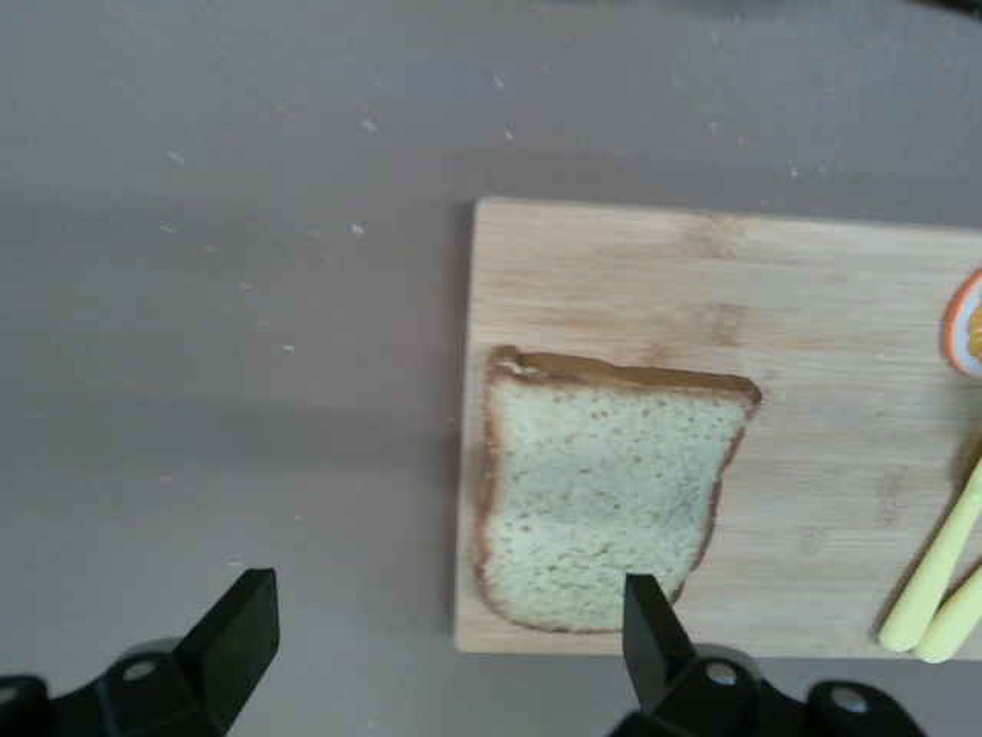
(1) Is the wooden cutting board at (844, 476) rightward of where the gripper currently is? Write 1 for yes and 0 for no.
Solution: 1
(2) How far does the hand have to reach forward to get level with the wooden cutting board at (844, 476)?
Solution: 11.9 cm
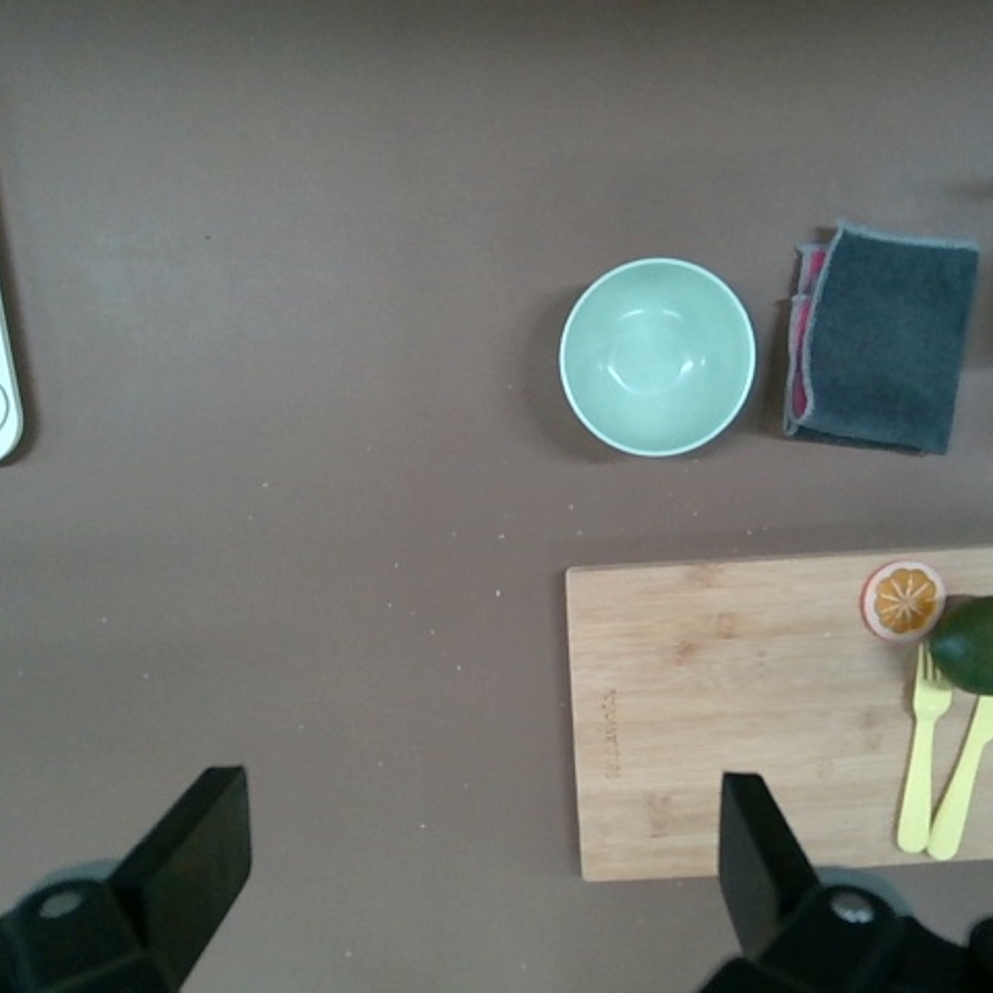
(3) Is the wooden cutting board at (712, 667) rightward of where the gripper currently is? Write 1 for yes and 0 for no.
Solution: 1
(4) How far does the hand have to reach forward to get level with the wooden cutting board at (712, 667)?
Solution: 38.9 cm
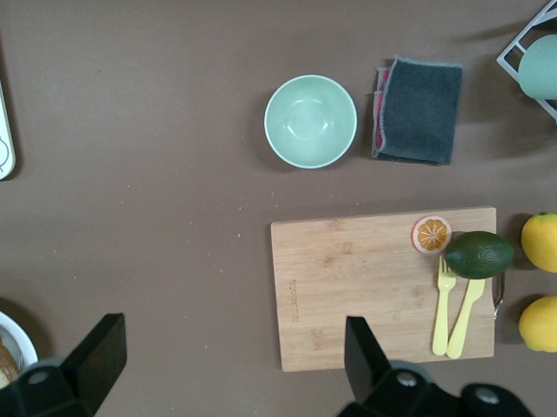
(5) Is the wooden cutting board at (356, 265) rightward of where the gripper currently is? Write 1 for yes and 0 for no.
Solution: 1
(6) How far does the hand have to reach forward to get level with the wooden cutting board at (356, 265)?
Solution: 37.7 cm
